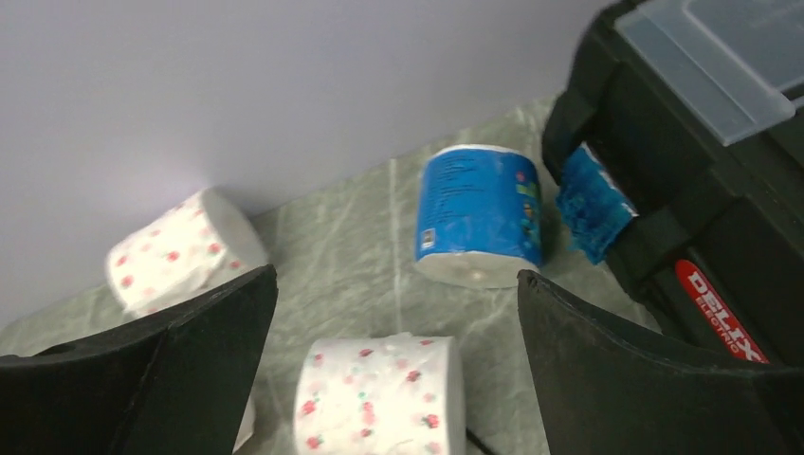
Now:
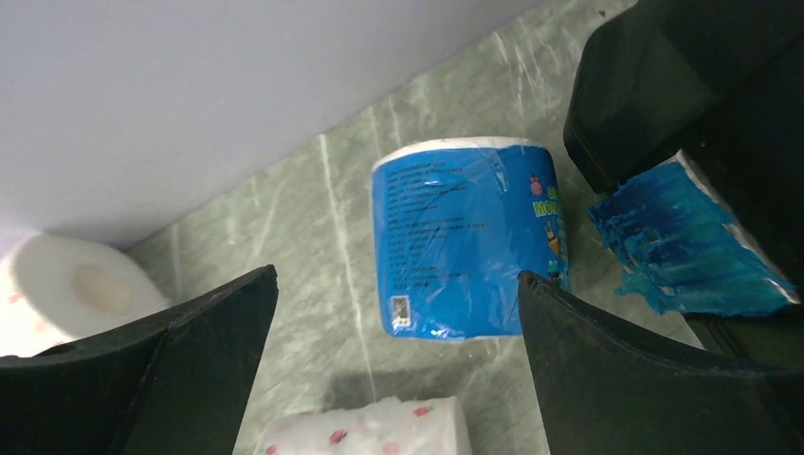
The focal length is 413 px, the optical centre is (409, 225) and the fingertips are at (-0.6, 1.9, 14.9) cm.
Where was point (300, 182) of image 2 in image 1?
[372, 187]
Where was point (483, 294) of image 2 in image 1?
[478, 227]
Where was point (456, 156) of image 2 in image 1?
[473, 152]
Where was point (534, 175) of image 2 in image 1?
[520, 171]
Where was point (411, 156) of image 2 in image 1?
[448, 152]
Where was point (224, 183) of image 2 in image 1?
[322, 182]
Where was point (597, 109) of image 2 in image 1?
[552, 130]
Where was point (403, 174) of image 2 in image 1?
[442, 162]
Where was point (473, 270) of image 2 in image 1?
[474, 214]
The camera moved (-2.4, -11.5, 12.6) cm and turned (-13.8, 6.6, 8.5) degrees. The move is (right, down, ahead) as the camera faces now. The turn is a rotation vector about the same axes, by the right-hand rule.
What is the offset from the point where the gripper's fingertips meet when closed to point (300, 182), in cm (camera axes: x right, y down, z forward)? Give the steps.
In image 1: (372, 187)
Lens distortion: small
Corrected for the turn = (372, 187) rotated by (13.8, -6.6, -8.5) degrees = (307, 91)
Shift in y = 91 - 182 = -91 px
Pixels from centre = 91 - 225 = -134 px
Depth = (focal length * move down - pixels from centre * move ahead) / shift = (413 * (-11.5) - (-134) * 12.6) / (-91) = (-4749.5 - (-1688.4)) / (-91) = -3061.1 / (-91) = 33.6 cm
Right of the camera = (x - centre x) * depth / focal length = (300 - 409) * 33.6 / 413 = -8.9 cm
Down from the camera = (y - centre y) * depth / focal length = (182 - 225) * 33.6 / 413 = -3.5 cm
From the fingertips = (right, down, depth) - fingertips = (-8.9, -3.5, 33.6) - (-0.6, 1.9, 14.9) = (-8.3, -5.4, 18.7) cm
Between the fingers? no
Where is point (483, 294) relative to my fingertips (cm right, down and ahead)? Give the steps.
In image 1: (478, 227)
Lens distortion: small
Corrected for the turn = (478, 227) rotated by (13.8, -6.6, -8.5) degrees = (423, 120)
Shift in y = 120 - 294 = -174 px
Pixels from centre = 120 - 225 = -105 px
Depth = (focal length * move down - pixels from centre * move ahead) / shift = (413 * (-11.5) - (-105) * 12.6) / (-174) = (-4749.5 - (-1323)) / (-174) = -3426.5 / (-174) = 19.7 cm
Right of the camera = (x - centre x) * depth / focal length = (483 - 409) * 19.7 / 413 = 3.5 cm
Down from the camera = (y - centre y) * depth / focal length = (294 - 225) * 19.7 / 413 = 3.3 cm
From the fingertips = (right, down, depth) - fingertips = (3.5, 3.3, 19.7) - (-0.6, 1.9, 14.9) = (4.1, 1.4, 4.8) cm
Between the fingers? no
